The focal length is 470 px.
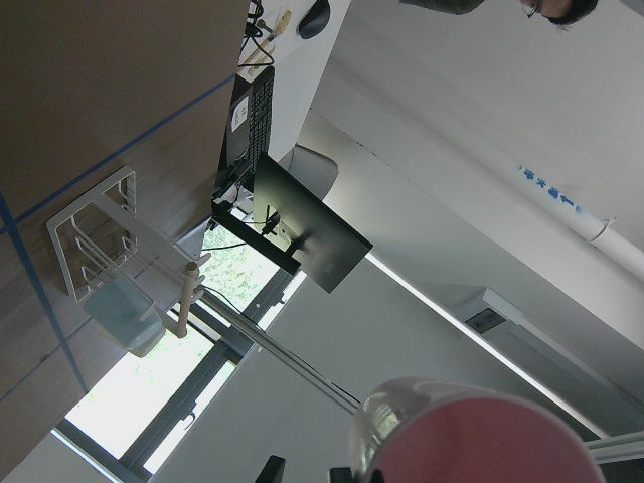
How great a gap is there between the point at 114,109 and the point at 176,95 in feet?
0.37

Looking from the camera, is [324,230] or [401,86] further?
[401,86]

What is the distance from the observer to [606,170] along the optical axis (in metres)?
2.51

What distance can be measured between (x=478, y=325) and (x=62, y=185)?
8.301 ft

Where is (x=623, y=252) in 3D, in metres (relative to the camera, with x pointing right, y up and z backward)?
(1.513, -0.039, -2.347)

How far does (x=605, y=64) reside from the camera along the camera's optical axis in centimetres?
218.2

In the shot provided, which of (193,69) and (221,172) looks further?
(221,172)

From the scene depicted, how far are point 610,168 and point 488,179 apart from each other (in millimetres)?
671

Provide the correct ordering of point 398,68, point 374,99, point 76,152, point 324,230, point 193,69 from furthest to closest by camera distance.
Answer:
point 398,68 → point 374,99 → point 324,230 → point 193,69 → point 76,152

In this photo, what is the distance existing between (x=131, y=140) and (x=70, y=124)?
0.391 ft

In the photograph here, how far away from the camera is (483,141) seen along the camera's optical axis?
95.20 inches

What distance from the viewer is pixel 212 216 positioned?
47.59 inches

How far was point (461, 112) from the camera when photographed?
2.71m

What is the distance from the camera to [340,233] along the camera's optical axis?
40.21 inches

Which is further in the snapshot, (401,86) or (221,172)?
(401,86)

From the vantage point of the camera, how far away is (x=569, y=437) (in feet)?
0.69

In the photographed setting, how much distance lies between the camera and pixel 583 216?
2351 mm

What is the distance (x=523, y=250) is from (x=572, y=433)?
90.15 inches

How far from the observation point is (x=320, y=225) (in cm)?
105.7

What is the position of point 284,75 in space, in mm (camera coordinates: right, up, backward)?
(-100, 443, -1231)

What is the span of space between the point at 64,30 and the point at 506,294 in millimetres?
2480

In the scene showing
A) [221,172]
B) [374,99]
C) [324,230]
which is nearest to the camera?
[324,230]

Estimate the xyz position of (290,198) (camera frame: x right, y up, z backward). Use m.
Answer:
(-0.073, 0.103, -1.057)
